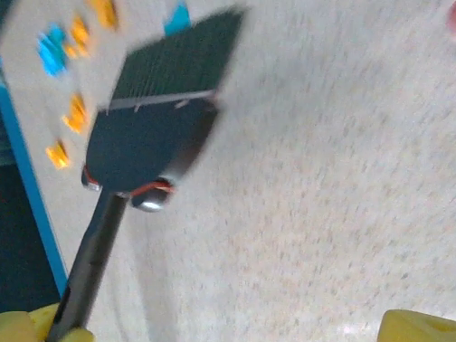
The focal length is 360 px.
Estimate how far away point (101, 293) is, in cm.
64.8
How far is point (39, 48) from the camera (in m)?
0.561
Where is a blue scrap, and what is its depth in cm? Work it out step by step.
Location: (51, 51)
Edge pixels: (38, 50), (62, 49)
Size in the image = √((62 - 38)² + (50 - 49)²) = 24 px
Real size ≈ 3.9 cm
Depth = focal length × real size / size in the image = 360 × 3.9 / 24 = 58.5 cm
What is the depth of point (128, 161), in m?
0.218
